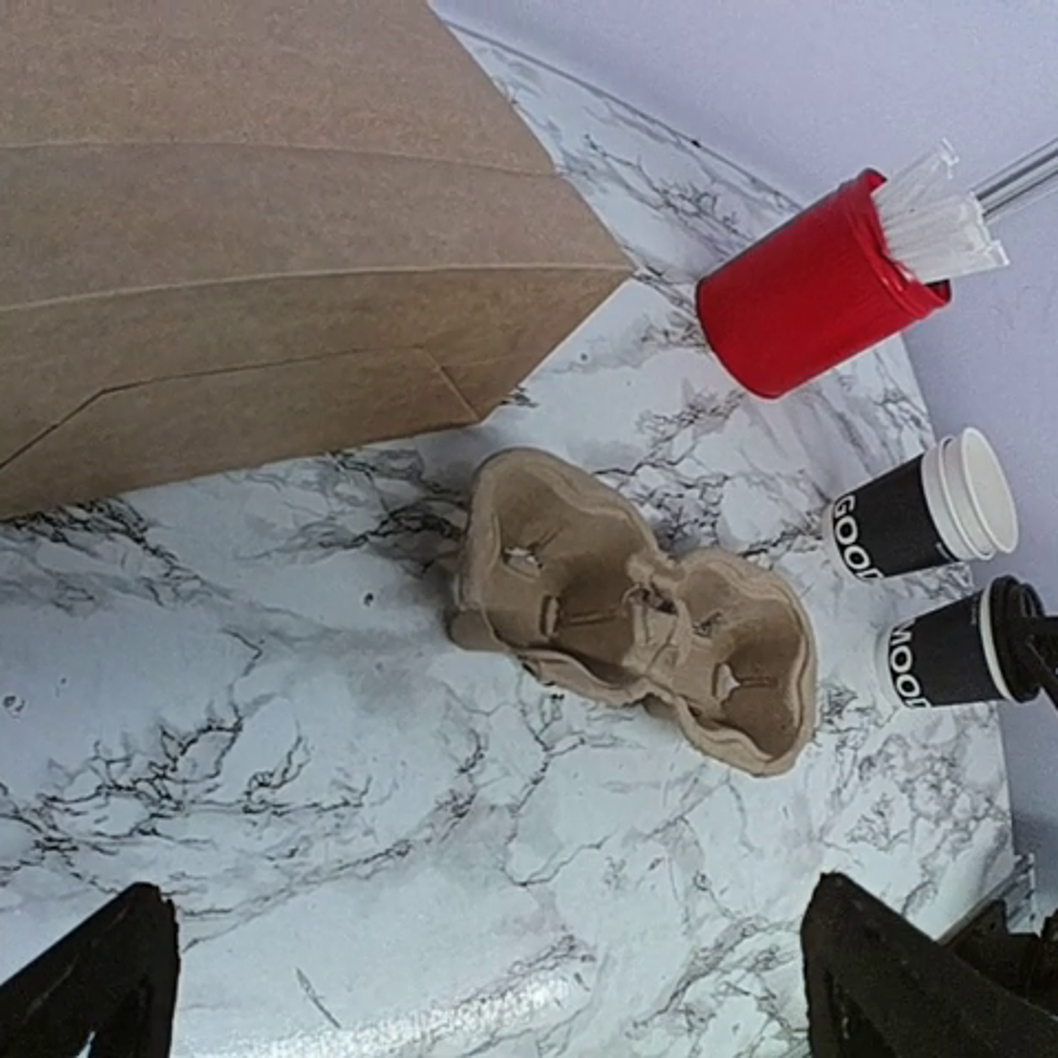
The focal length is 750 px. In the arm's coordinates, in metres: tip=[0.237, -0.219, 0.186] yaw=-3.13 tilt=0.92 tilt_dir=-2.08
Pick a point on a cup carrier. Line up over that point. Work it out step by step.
Cup carrier: at (638, 631)
Where the gripper would land: (215, 841)
Offset right in the image ~ 0.167 m
Offset up in the image ~ 0.086 m
Image right, in the arm's axes = (cos(yaw), sin(yaw)) = (cos(-3.13), sin(-3.13)) = (-1.000, -0.012)
Image up, in the arm's axes = (-sin(yaw), cos(yaw)) = (0.012, -1.000)
Move = offset right * image right + offset up * image up = 0.167 * (-1.000, -0.012) + 0.086 * (0.012, -1.000) = (-0.166, -0.088) m
Target = tip + move = (0.237, -0.219) + (-0.166, -0.088) = (0.071, -0.307) m
Length of the move = sqrt((-0.166)**2 + (-0.088)**2) = 0.188 m
Already lined up (within 0.02 m)? 0.188 >= 0.02, so no
